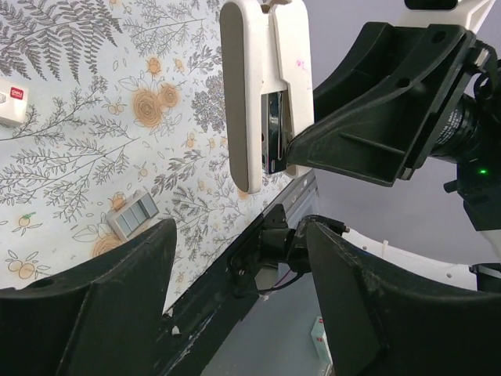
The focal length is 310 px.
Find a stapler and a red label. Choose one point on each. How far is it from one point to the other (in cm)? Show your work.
Stapler: pixel (264, 37), depth: about 14.7 cm
Red label: pixel (16, 93), depth: about 24.1 cm
Offset across the image: about 19.1 cm
Depth offset = 24.1 - 14.7 = 9.4 cm
Straight-line distance = sqrt(offset across the image^2 + depth offset^2) = sqrt(19.1^2 + 9.4^2) = 21.3 cm
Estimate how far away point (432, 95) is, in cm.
18.3
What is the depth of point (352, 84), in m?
0.217
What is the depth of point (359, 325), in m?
0.082
